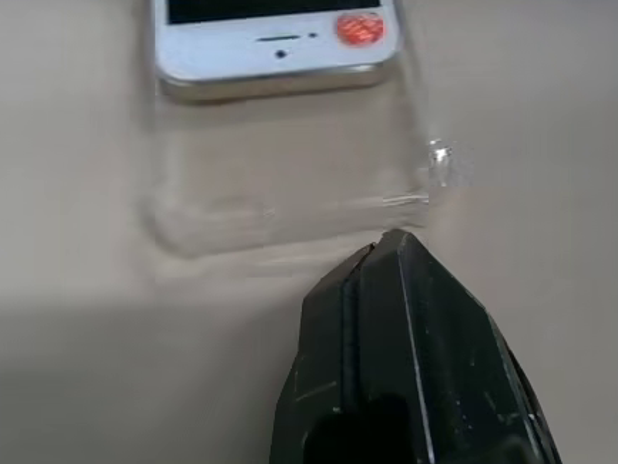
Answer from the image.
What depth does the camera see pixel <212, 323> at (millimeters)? 105 millimeters
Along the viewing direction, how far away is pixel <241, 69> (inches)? 4.6 inches
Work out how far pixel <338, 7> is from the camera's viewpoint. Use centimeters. 12.4 centimeters
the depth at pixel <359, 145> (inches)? 4.6 inches
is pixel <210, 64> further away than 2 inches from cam yes
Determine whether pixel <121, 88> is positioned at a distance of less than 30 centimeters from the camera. yes
